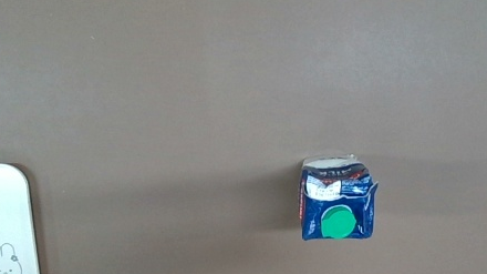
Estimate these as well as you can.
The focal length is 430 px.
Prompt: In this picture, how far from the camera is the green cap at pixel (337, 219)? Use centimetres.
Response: 40.9 cm.

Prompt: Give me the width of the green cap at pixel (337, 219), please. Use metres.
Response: 0.032 m.

